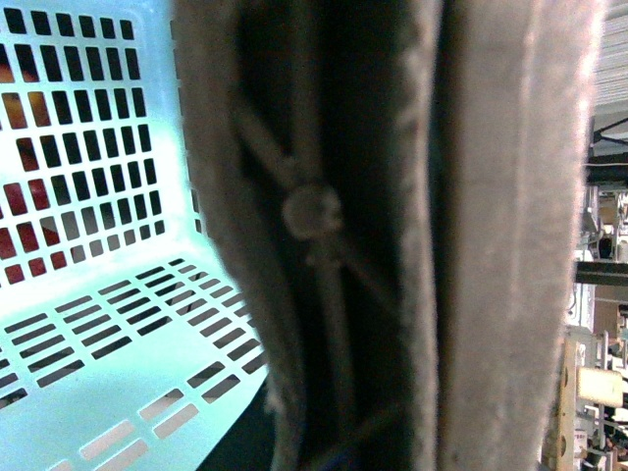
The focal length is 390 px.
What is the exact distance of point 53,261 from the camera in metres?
0.275

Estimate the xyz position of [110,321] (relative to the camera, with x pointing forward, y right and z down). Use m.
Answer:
(0.266, -0.139, 0.055)

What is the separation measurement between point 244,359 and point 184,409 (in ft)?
0.148

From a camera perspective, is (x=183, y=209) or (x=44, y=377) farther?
(x=183, y=209)

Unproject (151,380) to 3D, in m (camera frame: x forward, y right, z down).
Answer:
(0.228, -0.095, 0.082)

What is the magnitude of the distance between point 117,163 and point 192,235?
0.279 feet

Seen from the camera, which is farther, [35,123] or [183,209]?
[183,209]

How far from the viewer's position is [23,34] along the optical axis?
227 mm

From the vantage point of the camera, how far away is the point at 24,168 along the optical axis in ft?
0.802

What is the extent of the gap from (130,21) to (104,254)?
16.9 cm

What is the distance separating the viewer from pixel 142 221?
1.043 ft

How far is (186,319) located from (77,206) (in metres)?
0.112

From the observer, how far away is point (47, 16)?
0.233 metres

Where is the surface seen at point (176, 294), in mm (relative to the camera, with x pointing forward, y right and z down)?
(290, -102, 40)

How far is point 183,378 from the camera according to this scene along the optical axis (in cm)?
23.1

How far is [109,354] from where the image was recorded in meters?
0.242

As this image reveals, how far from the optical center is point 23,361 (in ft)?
0.771

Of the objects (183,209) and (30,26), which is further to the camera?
(183,209)

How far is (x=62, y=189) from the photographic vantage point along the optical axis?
10.40 inches

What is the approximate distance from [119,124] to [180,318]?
14.5cm

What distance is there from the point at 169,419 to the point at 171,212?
0.178 m
